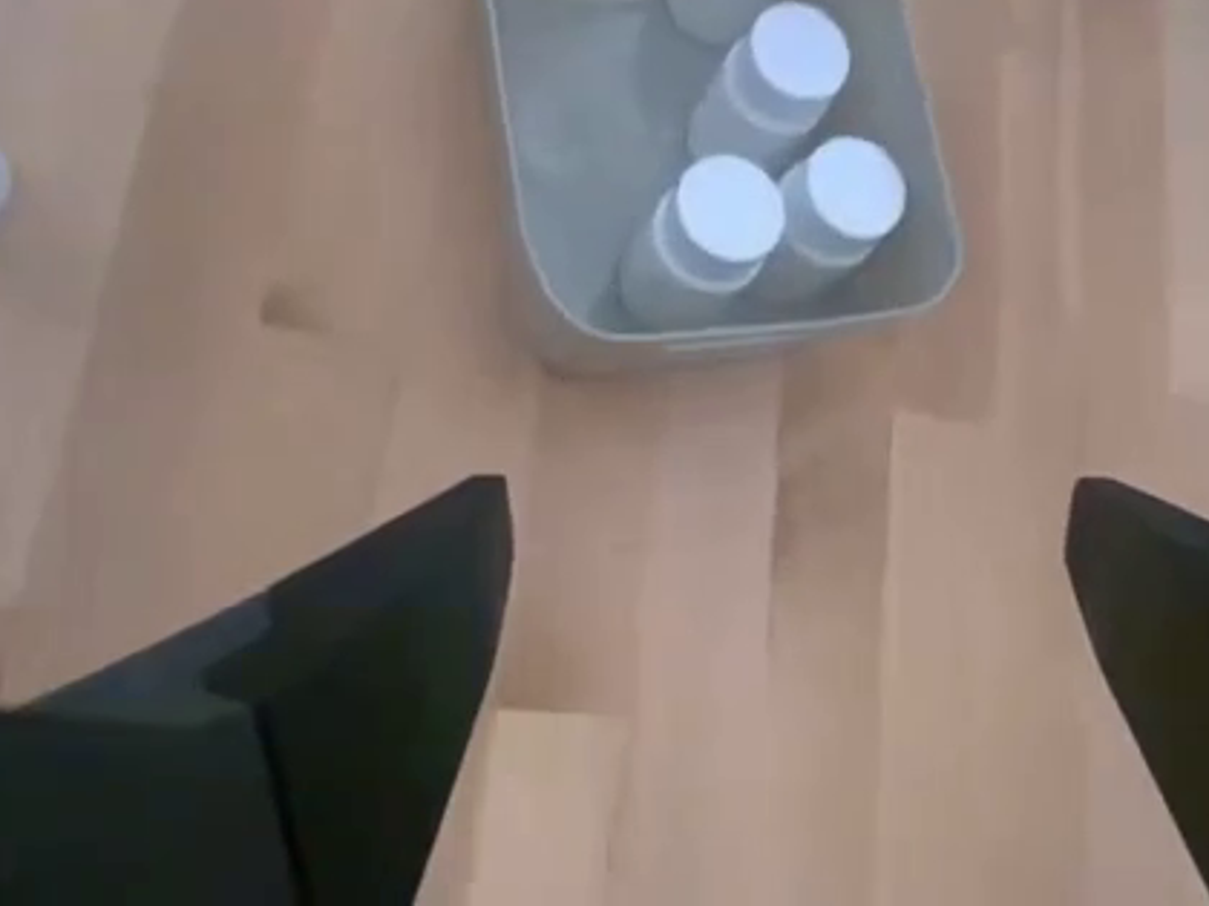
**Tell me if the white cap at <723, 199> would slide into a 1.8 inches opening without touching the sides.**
Yes.

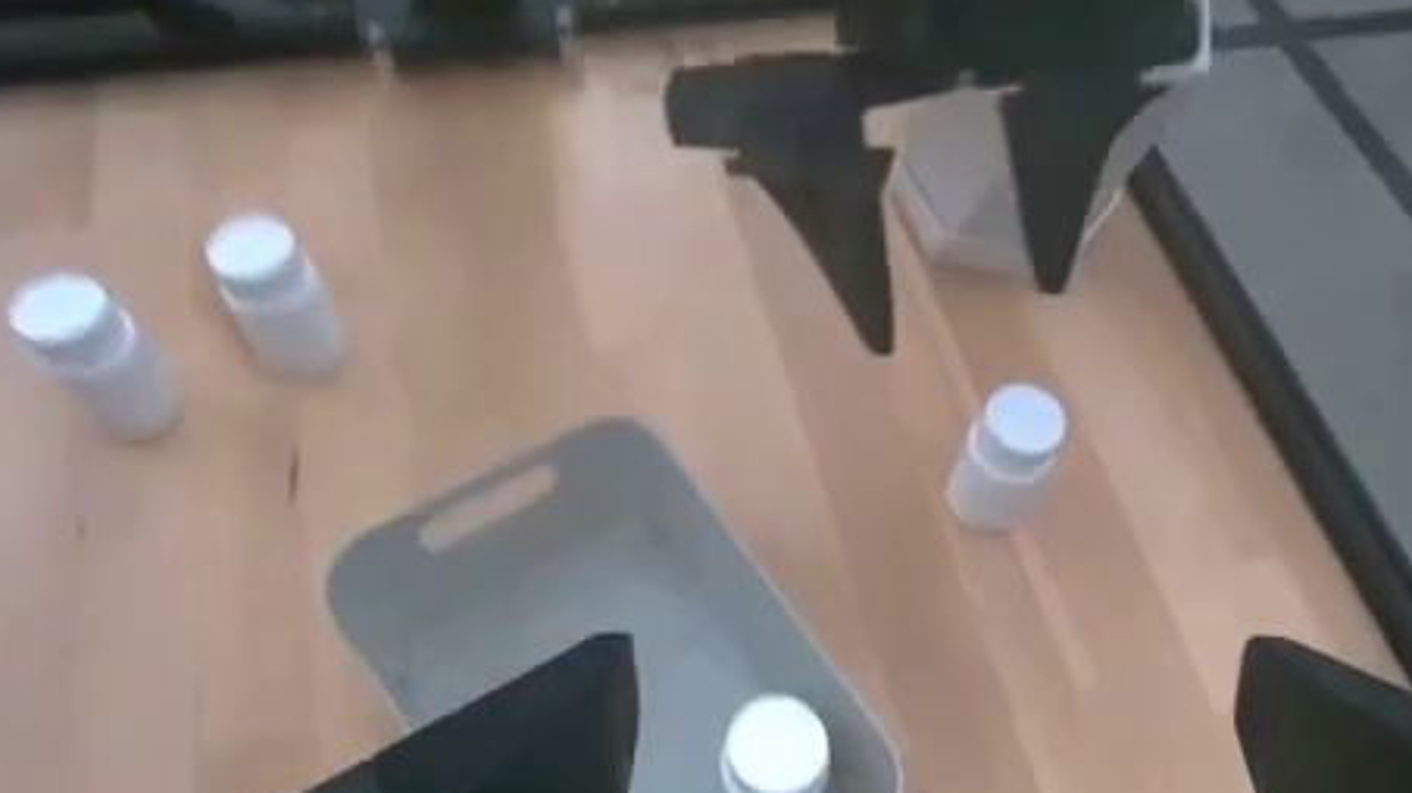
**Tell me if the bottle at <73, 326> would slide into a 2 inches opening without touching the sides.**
Yes.

